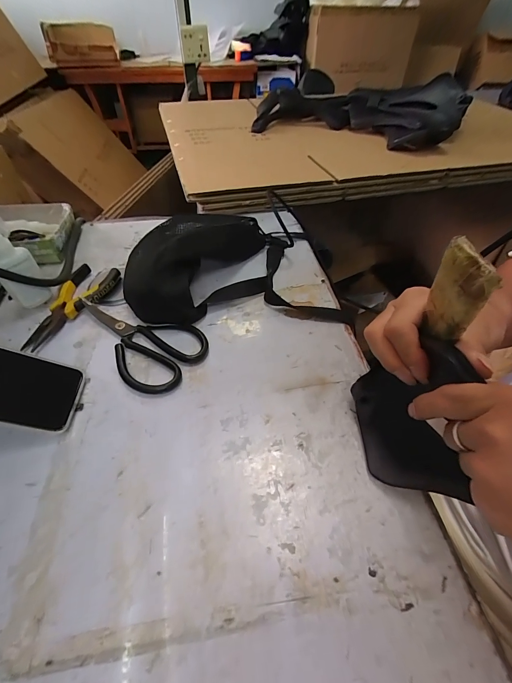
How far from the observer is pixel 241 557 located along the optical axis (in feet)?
0.81

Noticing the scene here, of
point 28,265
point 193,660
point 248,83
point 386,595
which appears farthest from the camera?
point 248,83

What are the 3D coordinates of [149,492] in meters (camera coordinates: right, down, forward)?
(-0.095, 0.135, 0.276)

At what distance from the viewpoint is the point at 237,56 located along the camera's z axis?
2.17 metres

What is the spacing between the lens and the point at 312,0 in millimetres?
1934

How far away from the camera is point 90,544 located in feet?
0.82

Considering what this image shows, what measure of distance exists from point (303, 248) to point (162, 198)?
59.9cm

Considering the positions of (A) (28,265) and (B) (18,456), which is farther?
(A) (28,265)

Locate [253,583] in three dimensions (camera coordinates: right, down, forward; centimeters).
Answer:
(-0.2, 18.5, 23.6)

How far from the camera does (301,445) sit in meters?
0.30

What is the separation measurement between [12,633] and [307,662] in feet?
0.67

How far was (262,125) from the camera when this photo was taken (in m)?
0.80

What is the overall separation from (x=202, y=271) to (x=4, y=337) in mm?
270

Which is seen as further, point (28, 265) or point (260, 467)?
point (28, 265)

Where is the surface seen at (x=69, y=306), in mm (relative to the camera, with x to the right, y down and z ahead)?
(-244, -46, 405)

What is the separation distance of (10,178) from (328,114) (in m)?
1.62

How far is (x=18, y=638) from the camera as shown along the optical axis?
214mm

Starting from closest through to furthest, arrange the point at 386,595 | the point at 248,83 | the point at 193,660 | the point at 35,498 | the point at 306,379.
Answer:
the point at 193,660 < the point at 386,595 < the point at 35,498 < the point at 306,379 < the point at 248,83

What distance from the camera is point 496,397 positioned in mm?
182

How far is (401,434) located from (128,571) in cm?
25.4

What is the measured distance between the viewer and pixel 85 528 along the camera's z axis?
257mm

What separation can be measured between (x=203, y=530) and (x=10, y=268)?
1.242ft

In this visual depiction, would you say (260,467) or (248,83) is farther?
(248,83)
